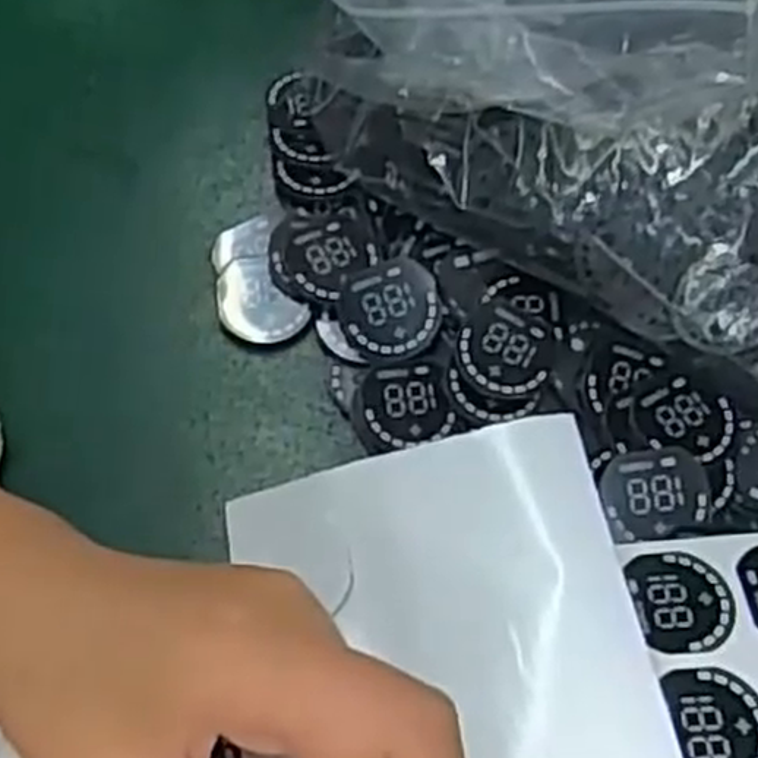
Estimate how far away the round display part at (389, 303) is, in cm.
34.1
